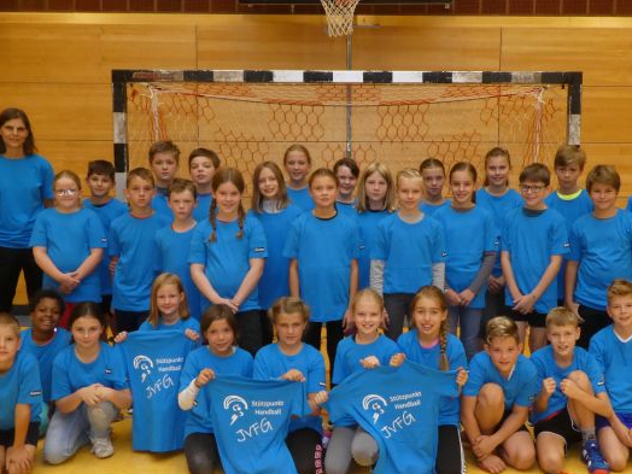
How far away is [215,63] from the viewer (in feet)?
28.7

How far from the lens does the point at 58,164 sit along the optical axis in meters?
8.93

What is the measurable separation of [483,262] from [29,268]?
10.5 feet

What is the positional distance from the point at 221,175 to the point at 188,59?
402 cm

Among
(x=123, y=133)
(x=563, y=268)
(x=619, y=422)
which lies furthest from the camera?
(x=123, y=133)

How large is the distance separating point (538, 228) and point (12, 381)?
3363mm

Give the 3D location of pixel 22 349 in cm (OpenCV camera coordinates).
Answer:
(-171, 66, 475)

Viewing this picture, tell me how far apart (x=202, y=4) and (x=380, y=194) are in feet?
14.5

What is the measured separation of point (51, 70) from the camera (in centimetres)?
883

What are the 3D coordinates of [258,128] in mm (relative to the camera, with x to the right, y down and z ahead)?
(-611, -1168, 8700)

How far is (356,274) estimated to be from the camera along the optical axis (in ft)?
17.1

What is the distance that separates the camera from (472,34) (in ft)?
28.1

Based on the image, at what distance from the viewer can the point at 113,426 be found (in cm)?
538

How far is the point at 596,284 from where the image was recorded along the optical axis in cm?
507

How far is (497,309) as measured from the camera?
5548mm

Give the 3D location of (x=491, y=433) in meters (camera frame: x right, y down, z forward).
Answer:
(1.04, 1.16, 4.63)

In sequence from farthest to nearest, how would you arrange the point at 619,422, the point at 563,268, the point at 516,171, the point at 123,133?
the point at 516,171 → the point at 123,133 → the point at 563,268 → the point at 619,422

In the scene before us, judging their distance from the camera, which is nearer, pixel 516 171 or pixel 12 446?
pixel 12 446

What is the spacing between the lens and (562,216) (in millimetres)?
5241

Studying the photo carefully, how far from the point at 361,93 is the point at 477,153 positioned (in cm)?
142

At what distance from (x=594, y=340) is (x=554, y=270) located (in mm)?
623

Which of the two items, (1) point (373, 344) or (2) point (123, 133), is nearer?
(1) point (373, 344)

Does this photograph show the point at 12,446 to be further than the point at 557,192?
No
